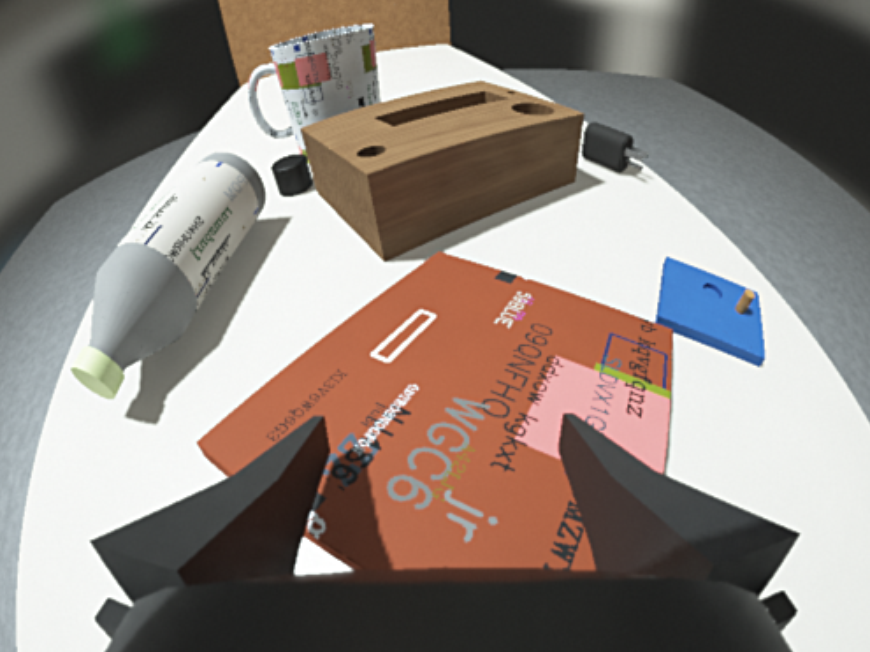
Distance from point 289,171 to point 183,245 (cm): 13.1 centimeters
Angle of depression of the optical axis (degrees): 48 deg
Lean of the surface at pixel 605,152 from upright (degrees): 1 deg
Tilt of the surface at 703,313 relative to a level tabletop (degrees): 0 deg
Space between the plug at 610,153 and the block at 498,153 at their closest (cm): 3.9 centimeters
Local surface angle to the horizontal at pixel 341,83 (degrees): 89 deg
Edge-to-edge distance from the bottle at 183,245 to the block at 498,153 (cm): 4.0 centimeters
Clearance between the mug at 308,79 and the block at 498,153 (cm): 4.0 centimeters
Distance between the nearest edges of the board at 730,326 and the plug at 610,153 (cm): 11.5 centimeters
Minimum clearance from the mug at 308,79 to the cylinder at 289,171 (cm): 3.1 centimeters
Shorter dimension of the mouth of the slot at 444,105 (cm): 3.1 centimeters
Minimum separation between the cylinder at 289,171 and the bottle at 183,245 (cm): 3.4 centimeters
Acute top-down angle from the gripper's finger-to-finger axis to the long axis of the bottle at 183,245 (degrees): 84 deg
